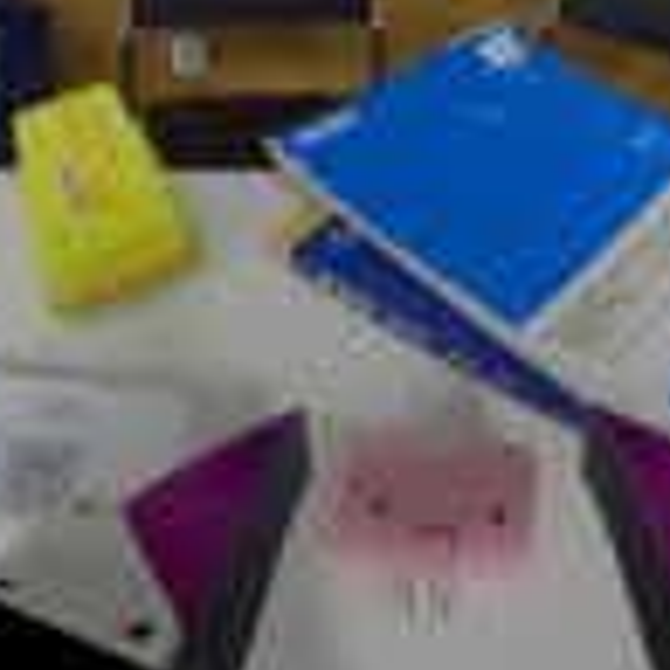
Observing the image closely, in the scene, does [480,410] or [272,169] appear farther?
[272,169]

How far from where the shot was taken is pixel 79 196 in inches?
11.35

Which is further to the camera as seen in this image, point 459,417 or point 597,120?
point 597,120

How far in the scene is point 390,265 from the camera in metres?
0.28

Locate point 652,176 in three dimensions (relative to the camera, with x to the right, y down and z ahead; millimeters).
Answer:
(181, -86, 303)

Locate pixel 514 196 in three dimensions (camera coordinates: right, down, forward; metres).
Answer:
(0.092, -0.070, 0.296)

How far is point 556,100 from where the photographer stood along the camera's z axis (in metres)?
0.35

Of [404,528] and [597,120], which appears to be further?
[597,120]

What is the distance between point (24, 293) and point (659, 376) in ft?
1.03

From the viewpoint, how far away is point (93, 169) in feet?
0.99

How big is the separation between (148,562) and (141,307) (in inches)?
8.16

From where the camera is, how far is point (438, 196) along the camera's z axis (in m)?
0.30

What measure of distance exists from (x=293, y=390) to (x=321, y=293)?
0.06 m

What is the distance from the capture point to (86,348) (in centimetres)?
27.7

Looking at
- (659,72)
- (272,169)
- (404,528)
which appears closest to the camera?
(404,528)

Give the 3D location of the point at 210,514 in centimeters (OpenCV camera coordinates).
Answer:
(-2.7, 3.9, 12.4)

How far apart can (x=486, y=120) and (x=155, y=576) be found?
1.032 ft

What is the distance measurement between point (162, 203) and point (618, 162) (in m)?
0.25

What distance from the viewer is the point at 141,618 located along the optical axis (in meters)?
0.09

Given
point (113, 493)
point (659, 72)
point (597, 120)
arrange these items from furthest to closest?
point (659, 72) → point (597, 120) → point (113, 493)

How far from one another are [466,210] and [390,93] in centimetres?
10.5

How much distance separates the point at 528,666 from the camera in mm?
183

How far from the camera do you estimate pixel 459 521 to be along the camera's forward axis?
6.52 inches
